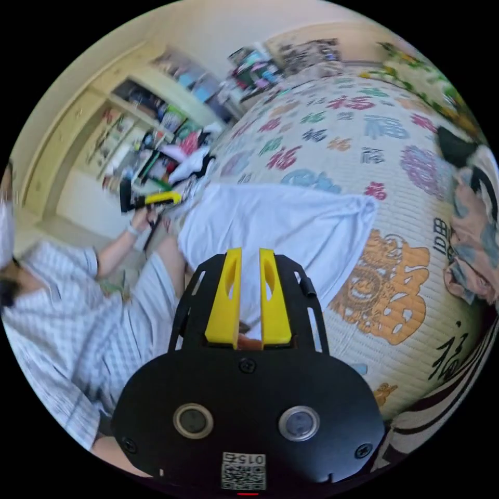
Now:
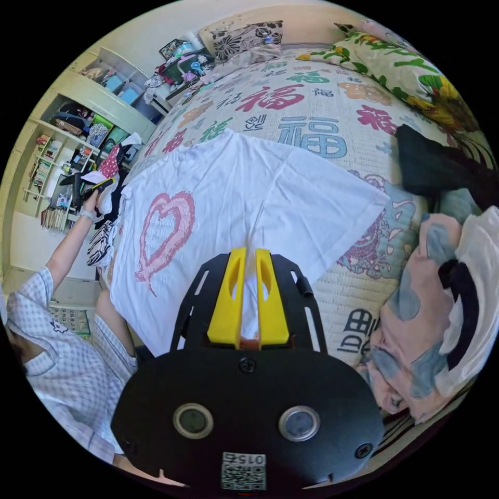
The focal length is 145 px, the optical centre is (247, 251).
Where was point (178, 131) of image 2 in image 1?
[273, 117]
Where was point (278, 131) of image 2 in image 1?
[366, 122]
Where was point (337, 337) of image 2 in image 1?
[430, 235]
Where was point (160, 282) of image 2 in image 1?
[268, 203]
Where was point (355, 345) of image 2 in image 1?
[443, 245]
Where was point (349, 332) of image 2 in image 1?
[437, 233]
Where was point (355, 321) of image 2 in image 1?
[438, 225]
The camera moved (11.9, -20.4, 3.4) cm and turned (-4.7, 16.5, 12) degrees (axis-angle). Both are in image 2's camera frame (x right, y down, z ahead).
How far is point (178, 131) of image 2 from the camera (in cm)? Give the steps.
Same point in image 1: (273, 117)
Lens distortion: too large to triangulate
Estimated depth: about 42.4 cm
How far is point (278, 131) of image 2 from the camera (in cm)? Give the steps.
Same point in image 1: (366, 122)
Lens distortion: too large to triangulate
Estimated depth: about 22.8 cm
